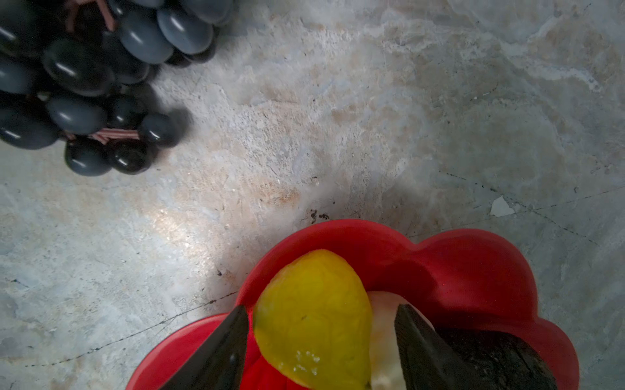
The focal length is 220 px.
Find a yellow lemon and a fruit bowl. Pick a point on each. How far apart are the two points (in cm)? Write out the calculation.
Yellow lemon: at (311, 322), depth ≈ 7.8 cm
Fruit bowl: at (463, 275), depth ≈ 12.8 cm
Offset across the image ≈ 8.7 cm
Depth offset = 12.8 - 7.8 = 5.0 cm
Distance = sqrt(offset across the image^2 + depth offset^2) = sqrt(8.7^2 + 5.0^2) = 10.0 cm
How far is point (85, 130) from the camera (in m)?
0.10
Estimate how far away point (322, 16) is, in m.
0.14
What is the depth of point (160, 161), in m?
0.13
